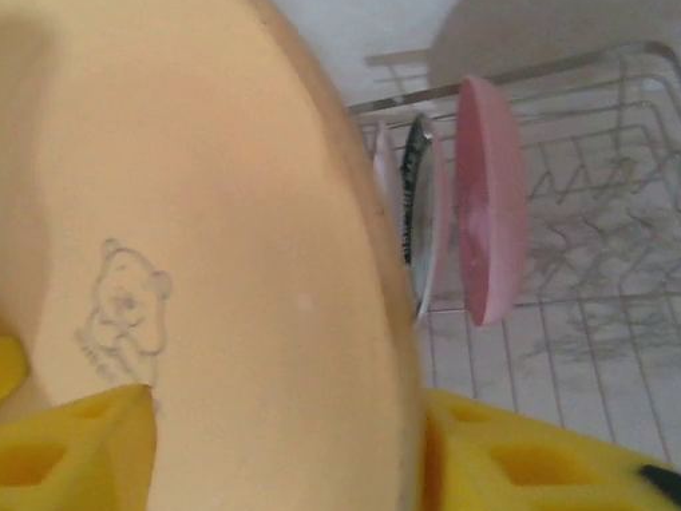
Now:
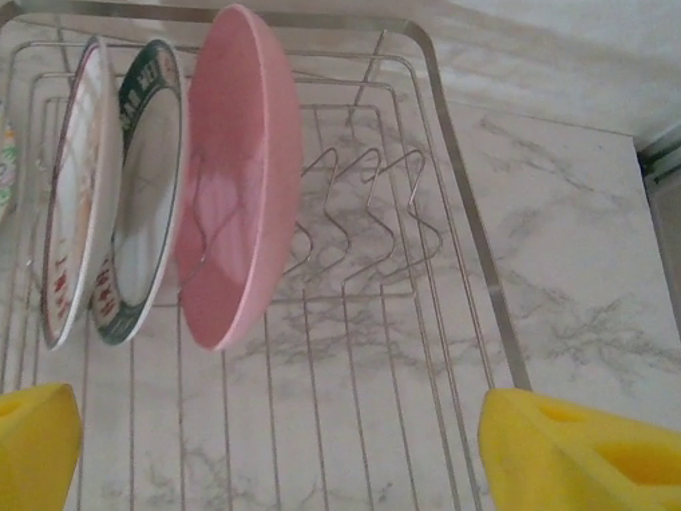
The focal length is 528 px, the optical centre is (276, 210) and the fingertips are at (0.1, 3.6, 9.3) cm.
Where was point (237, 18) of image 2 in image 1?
[471, 85]
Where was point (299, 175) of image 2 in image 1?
[529, 195]
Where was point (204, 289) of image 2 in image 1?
[477, 289]
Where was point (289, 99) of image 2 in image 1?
[510, 140]
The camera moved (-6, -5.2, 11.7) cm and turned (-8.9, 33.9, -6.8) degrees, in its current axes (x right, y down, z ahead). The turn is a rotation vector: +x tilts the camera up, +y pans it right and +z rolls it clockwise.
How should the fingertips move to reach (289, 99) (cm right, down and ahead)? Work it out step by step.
Match in image 1: (510, 140)
Lens distortion: small
Corrected for the turn = (510, 140) rotated by (8.9, -33.9, 6.8) degrees = (196, 70)
Disparity in x = 196 - 289 = -93 px
Pixels from centre = 196 - 276 = -80 px
Depth = (focal length · move right - pixels from centre · move ahead) / disparity = (528 · (-6) - (-80) · 11.7) / (-93) = (-3168 - (-936)) / (-93) = -2232 / (-93) = 24.0 cm
Right of the camera = (x - centre x) · depth / focal length = (289 - 276) · 24.0 / 528 = 0.6 cm
Down from the camera = (y - centre y) · depth / focal length = (99 - 210) · 24.0 / 528 = -5.0 cm
Offset = (right, down, depth) - fingertips = (0.6, -5.0, 24.0) - (0.1, 3.6, 9.3) = (0.5, -8.6, 14.7) cm
Would closing now pinch that exact spot? no
